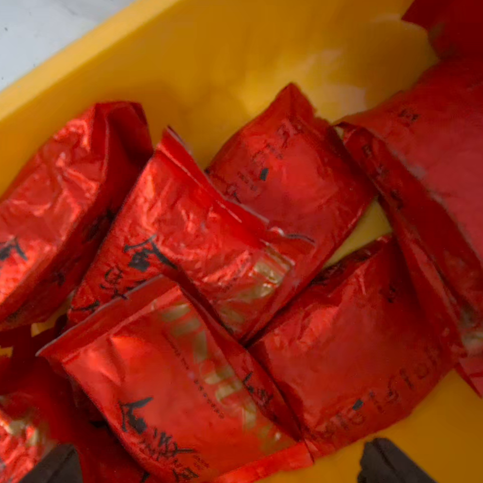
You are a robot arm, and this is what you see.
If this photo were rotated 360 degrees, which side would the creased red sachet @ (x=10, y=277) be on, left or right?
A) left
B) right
A
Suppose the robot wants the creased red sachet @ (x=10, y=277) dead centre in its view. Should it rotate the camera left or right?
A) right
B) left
B
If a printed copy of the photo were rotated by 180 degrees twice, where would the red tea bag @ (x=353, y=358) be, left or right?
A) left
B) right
B
